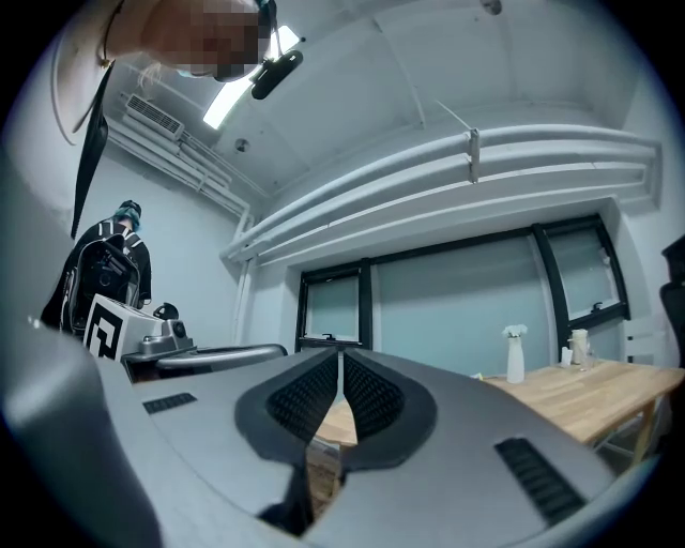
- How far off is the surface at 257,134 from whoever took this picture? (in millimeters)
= 1574
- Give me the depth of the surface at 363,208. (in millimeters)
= 1199
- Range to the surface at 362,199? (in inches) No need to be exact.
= 44
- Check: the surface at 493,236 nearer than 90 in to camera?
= yes
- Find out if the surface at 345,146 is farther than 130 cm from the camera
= yes
